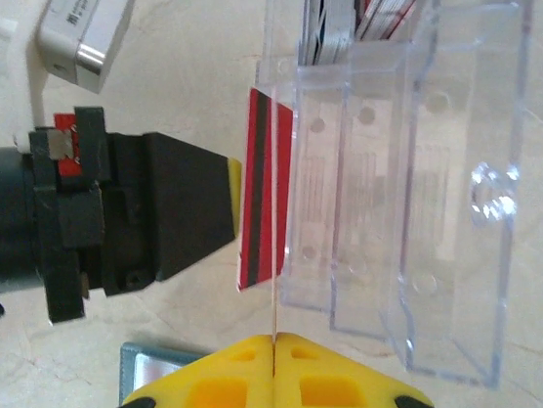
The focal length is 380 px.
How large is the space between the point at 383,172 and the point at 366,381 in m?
0.147

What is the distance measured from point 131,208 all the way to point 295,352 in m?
0.096

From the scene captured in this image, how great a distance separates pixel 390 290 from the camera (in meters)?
0.200

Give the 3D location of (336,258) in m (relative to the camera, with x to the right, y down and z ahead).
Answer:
(0.035, 0.030, 0.208)

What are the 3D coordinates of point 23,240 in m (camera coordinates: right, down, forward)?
(-0.085, 0.012, 0.130)

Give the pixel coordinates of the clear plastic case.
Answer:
(428,220)

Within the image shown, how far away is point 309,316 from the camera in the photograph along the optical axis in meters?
0.213

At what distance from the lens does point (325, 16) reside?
135mm

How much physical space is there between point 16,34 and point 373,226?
0.570 feet

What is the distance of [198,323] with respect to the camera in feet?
0.764

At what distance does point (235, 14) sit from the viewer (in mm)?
224

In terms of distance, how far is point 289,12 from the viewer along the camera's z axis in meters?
0.215

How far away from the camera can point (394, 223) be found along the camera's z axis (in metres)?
0.199

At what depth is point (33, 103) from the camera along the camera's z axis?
0.135 meters

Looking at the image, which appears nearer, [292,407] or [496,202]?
[292,407]

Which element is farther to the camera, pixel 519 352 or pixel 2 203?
pixel 519 352

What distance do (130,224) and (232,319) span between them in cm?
10.3

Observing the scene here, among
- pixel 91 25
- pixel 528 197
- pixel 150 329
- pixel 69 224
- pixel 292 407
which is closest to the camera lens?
pixel 292 407
